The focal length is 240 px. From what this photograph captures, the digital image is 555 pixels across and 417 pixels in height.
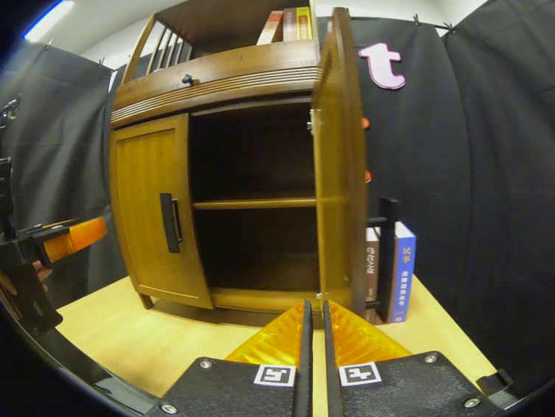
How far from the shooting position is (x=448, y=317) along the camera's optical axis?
43.9 centimetres

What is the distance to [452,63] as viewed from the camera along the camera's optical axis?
0.70m

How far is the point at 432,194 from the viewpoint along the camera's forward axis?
835mm

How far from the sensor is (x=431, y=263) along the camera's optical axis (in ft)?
2.88

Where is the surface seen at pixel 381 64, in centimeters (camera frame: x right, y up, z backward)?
(44.5, 72.8, -78.8)

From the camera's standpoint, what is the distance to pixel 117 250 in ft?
3.56

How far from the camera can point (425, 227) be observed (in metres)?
0.86

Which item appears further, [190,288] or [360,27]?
[360,27]

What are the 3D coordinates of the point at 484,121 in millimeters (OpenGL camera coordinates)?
(878, 415, -646)

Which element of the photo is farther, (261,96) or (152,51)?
(152,51)

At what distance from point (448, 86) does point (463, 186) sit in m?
0.54

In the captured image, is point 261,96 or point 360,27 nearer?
point 261,96

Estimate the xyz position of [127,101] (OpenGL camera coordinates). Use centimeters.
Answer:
(-44.0, 32.2, -49.6)

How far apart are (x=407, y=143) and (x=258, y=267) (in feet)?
2.65

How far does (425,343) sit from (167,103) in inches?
34.77

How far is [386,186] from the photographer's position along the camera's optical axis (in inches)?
34.80

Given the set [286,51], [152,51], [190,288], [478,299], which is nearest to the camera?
[286,51]

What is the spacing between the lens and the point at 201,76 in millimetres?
445

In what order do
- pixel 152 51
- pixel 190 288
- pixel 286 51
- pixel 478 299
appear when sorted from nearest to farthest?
pixel 286 51
pixel 190 288
pixel 478 299
pixel 152 51

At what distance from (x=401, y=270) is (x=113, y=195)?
78.2 centimetres

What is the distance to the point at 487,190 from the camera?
0.70m

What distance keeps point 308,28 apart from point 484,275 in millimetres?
1325

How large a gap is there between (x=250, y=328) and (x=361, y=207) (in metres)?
0.59
